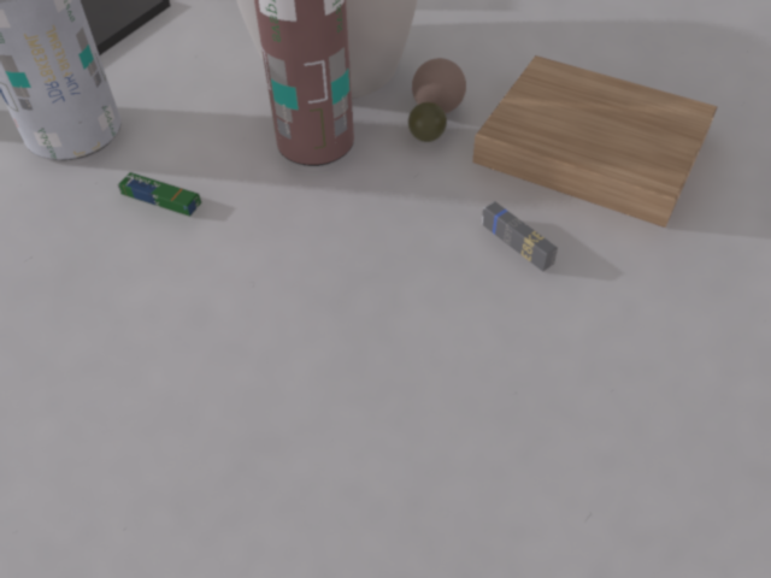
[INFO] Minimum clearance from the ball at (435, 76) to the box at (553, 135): 2.8 centimeters
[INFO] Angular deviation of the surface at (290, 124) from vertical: 0°
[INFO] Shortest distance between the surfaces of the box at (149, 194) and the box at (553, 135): 18.0 centimeters
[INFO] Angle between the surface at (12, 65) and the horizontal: 90°
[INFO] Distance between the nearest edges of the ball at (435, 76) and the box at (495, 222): 9.7 centimeters
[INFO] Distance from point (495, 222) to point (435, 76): 12.3 centimeters
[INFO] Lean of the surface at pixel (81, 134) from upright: 0°
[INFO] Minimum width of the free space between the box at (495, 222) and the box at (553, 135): 4.1 centimeters
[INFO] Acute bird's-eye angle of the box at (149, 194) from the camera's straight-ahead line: 65°
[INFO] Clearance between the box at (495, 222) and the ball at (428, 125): 7.5 centimeters
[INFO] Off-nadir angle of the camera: 40°
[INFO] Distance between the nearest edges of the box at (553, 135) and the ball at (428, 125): 2.6 centimeters
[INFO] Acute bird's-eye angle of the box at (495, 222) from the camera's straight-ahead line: 38°
